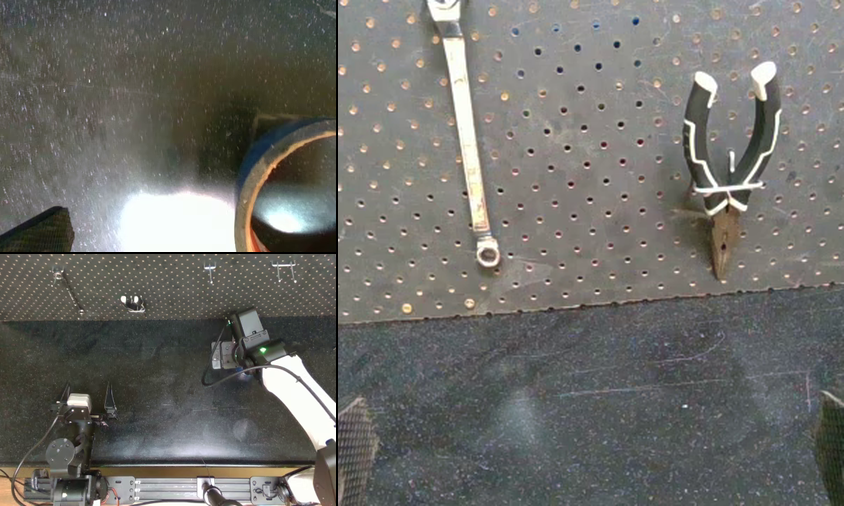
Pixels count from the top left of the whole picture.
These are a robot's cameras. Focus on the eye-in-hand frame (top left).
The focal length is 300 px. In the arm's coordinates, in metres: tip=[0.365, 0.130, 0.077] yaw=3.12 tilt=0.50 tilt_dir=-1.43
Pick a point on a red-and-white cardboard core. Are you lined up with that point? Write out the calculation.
Red-and-white cardboard core: at (259, 166)
Where the gripper would land: (222, 174)
Gap right in the image ≈ 0.017 m
Gap up in the image ≈ 0.013 m
Image right, in the arm's axes = (cos(yaw), sin(yaw)) = (cos(3.12), sin(3.12)) = (-1.000, 0.022)
Image up, in the arm's axes = (-sin(yaw), cos(yaw)) = (-0.022, -1.000)
Move = gap right × image right + gap up × image up = 0.017 × (-1.000, 0.022) + 0.013 × (-0.022, -1.000) = (-0.017, -0.013) m
Target = tip + move = (0.365, 0.130) + (-0.017, -0.013) = (0.348, 0.117) m
Distance to move = √((-0.017)² + (-0.013)²) = 0.021 m
Lined up (within 0.02 m)? 0.021 ≥ 0.02, so no
